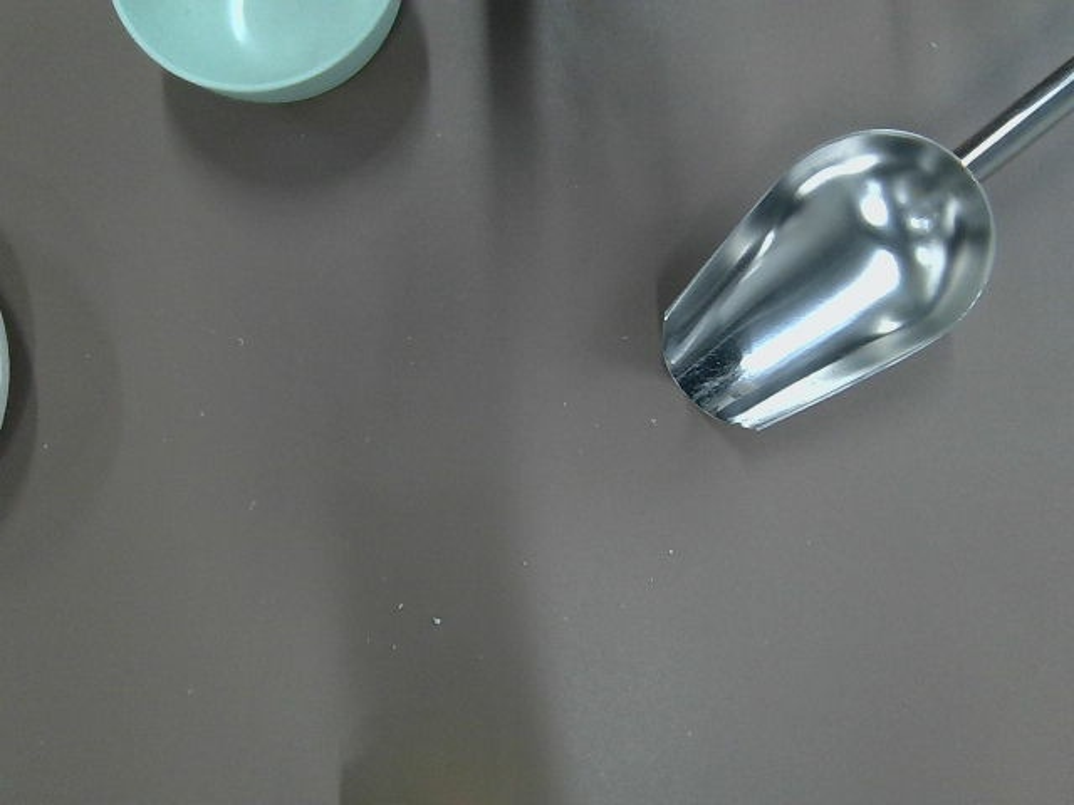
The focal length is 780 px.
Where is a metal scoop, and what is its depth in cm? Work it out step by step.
Pixel: (860, 260)
Opposite edges: (834, 141), (934, 339)
Size in pixels = √((934 - 834)² + (339 - 141)²) = 222 px
Actual size ≈ 9.7 cm
Distance from the camera = focal length × actual size / size in pixels = 780 × 9.7 / 222 = 34.1 cm
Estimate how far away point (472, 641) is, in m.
0.38
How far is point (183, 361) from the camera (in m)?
0.39
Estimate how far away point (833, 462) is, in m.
0.37
